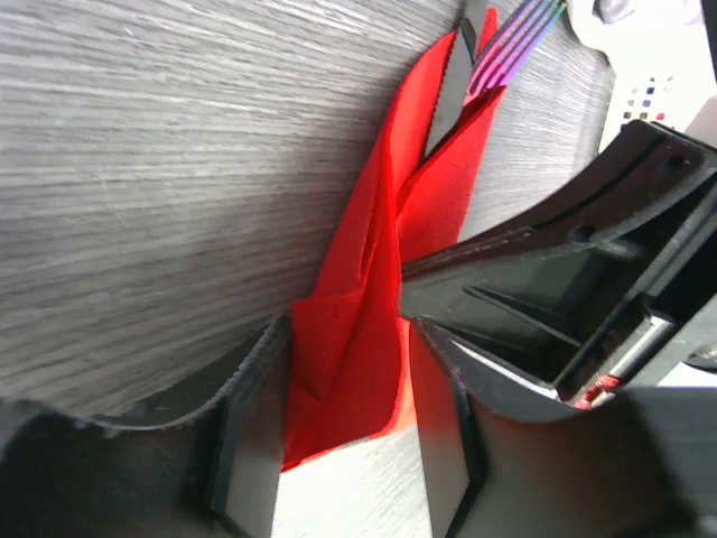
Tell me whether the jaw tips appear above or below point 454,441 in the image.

Above

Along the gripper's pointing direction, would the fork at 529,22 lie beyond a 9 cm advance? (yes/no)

Yes

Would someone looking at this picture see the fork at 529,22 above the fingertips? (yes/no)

Yes

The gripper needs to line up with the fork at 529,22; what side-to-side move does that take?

Right by 8.3 cm

